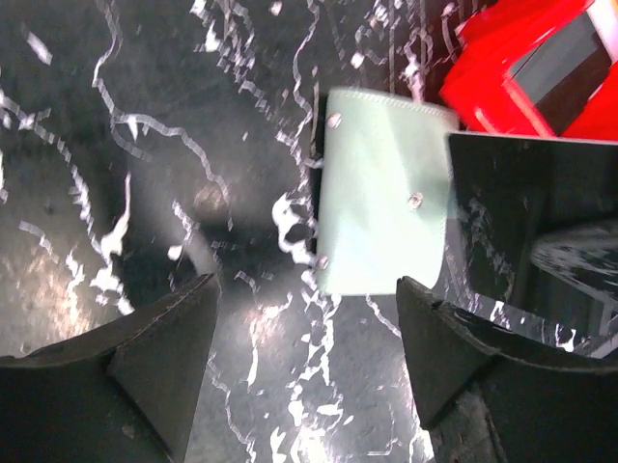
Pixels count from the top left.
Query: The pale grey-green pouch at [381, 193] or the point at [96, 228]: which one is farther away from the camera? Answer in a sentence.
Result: It would be the pale grey-green pouch at [381, 193].
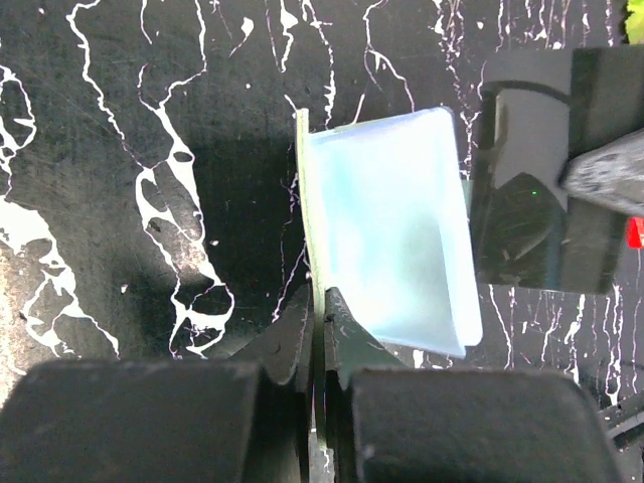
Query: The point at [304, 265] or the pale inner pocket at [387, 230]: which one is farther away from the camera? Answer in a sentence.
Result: It would be the point at [304, 265].
